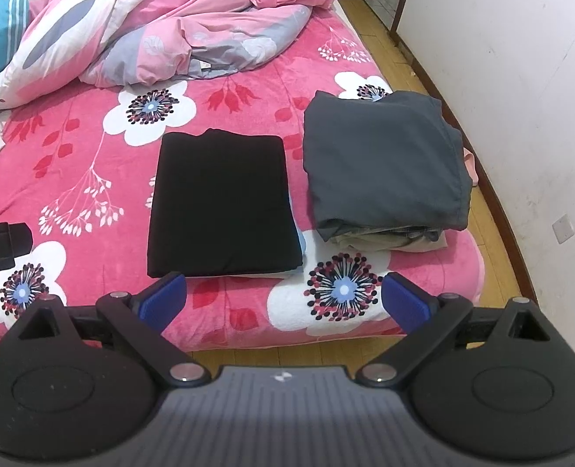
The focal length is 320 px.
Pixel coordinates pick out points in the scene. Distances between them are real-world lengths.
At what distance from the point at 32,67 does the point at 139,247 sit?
22.73 inches

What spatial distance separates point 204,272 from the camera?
474 millimetres

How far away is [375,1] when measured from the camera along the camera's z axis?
2236mm

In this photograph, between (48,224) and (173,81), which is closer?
(48,224)

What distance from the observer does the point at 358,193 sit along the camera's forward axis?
1.458 ft

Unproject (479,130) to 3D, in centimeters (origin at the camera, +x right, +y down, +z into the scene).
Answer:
(90.8, -45.8, 128.5)

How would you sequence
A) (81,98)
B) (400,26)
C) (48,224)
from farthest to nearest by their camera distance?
(400,26) → (81,98) → (48,224)

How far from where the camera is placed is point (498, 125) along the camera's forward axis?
1153 millimetres

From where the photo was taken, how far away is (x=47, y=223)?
54.3 centimetres

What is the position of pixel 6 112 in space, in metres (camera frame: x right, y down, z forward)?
(-0.843, -0.334, 0.653)

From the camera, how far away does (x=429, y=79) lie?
1.606m

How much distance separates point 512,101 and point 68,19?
157.2 cm

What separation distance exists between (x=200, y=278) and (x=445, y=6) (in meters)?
1.769

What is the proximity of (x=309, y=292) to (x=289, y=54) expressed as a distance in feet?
2.258

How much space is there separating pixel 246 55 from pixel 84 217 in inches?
22.40

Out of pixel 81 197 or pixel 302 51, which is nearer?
pixel 81 197

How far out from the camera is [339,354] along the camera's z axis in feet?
3.135

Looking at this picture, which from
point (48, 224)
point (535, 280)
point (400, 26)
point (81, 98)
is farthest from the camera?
point (400, 26)

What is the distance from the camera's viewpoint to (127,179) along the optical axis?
0.609 metres

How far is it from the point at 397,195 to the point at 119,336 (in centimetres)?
42.8

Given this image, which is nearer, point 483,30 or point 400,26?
point 483,30

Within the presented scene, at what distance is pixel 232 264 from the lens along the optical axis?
18.89 inches

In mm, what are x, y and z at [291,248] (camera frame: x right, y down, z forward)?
(6, 23, 493)
